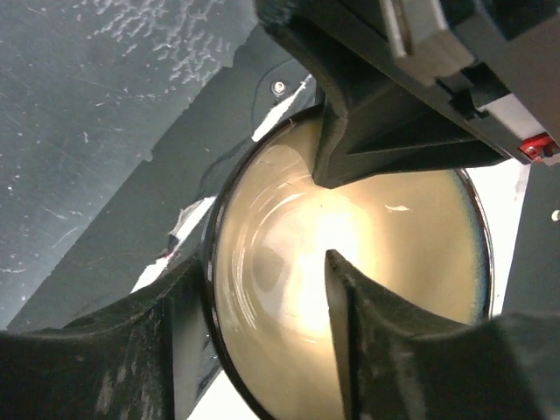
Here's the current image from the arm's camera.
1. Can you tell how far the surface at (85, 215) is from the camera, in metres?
approx. 0.254 metres
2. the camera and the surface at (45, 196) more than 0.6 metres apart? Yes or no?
no
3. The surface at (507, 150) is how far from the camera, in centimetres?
approx. 9.7 centimetres
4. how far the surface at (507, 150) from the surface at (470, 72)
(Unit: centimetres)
approx. 4.0 centimetres
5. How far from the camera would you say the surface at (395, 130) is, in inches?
approx. 4.4 inches
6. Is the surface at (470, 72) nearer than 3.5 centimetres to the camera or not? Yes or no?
no
